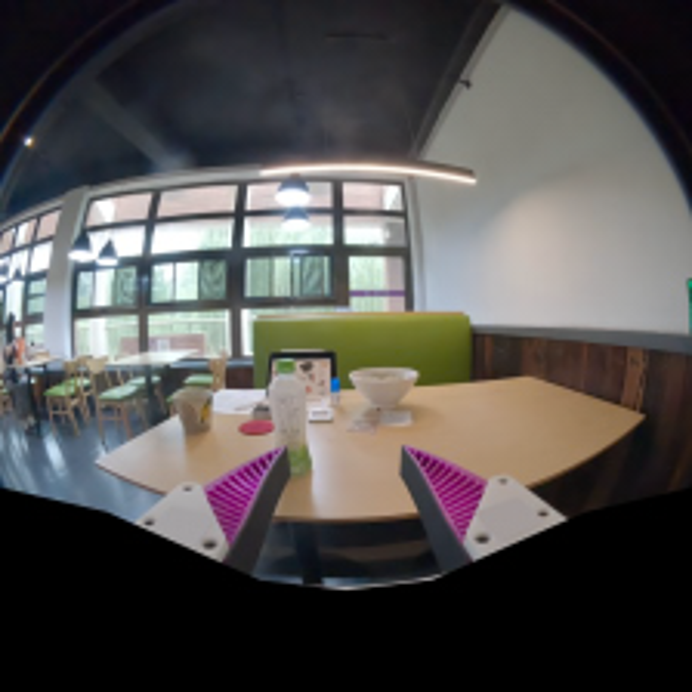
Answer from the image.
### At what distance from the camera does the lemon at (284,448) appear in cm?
no lemon in this image

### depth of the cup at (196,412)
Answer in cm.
54 cm

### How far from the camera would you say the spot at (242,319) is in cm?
328 cm

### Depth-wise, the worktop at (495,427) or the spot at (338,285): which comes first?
the worktop at (495,427)

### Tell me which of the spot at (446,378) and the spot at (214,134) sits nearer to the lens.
the spot at (446,378)

